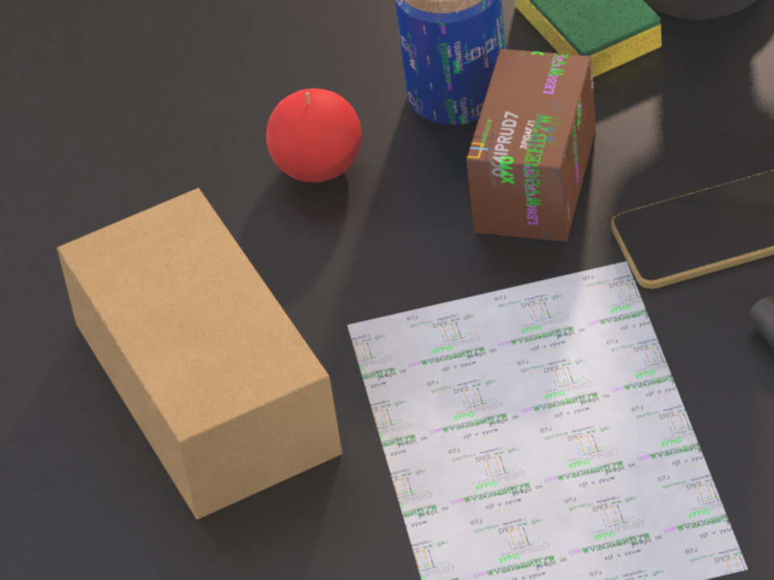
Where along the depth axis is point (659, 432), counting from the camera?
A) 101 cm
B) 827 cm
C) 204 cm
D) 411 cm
C

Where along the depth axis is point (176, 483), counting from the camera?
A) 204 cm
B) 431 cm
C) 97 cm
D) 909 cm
A

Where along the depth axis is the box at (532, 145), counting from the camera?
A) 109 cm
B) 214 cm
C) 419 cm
B

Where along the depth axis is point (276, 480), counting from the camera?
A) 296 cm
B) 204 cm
B

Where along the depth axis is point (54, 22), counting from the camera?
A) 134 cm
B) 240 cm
B

